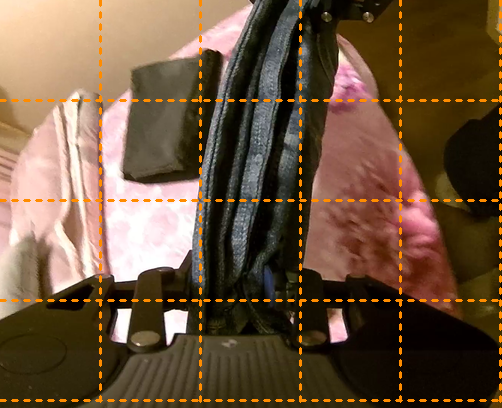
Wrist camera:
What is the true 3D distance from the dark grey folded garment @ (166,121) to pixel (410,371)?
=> 0.652 m
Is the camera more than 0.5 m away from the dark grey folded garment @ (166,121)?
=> Yes
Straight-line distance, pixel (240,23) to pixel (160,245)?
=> 0.636 m
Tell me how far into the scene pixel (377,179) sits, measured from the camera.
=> 0.395 m
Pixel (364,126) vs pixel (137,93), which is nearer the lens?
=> Pixel (364,126)
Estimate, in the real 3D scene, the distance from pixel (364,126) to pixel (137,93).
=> 0.589 m
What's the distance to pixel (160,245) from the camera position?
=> 0.616 m
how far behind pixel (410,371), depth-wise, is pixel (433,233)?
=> 0.304 m
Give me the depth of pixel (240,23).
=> 0.681 m
